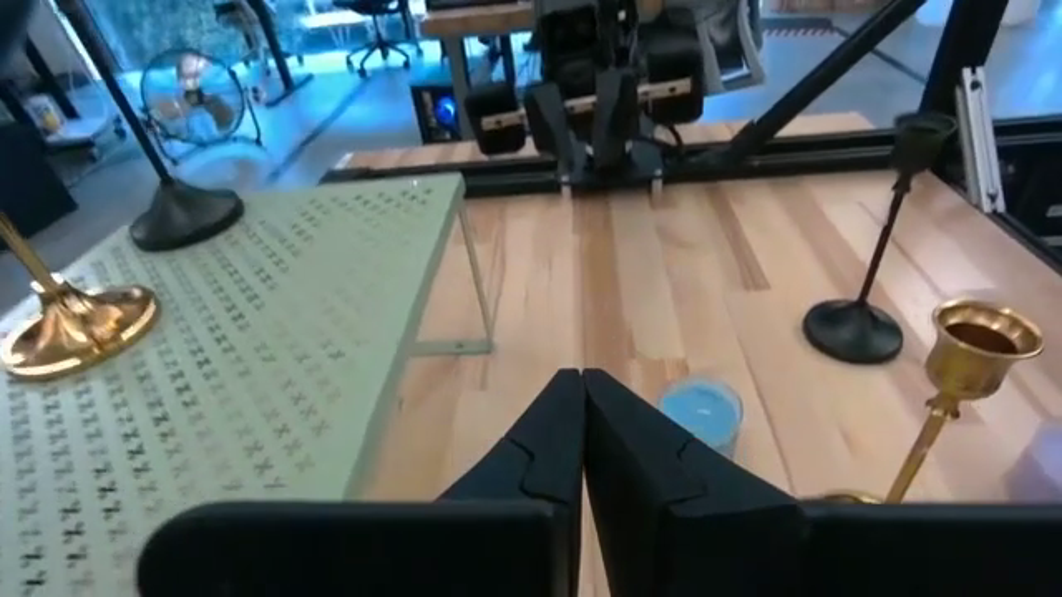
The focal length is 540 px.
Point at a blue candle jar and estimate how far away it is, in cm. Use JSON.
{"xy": [699, 403], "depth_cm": 33.5}
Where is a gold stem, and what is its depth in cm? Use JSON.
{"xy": [941, 412], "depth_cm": 21.5}
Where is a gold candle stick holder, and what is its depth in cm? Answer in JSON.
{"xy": [87, 325], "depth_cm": 25.5}
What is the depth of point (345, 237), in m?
0.312
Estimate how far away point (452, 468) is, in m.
0.362
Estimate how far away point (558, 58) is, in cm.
41.2
